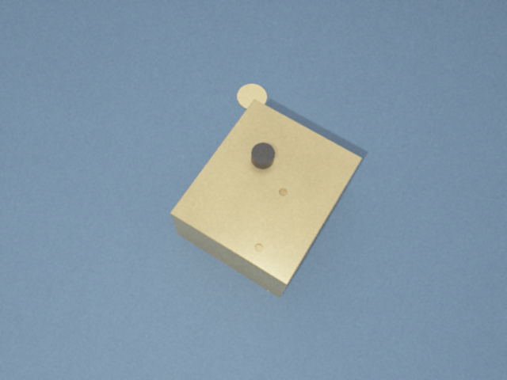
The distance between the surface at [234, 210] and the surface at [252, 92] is 5.3 inches.
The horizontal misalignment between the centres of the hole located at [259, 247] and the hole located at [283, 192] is 1.7 inches.
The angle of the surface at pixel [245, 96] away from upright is 90°.
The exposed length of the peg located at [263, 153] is 0.3 inches.
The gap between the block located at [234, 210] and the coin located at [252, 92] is 0.8 inches.
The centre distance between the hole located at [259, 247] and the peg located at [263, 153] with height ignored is 2.5 inches.
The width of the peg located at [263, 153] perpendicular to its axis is 0.6 inches.
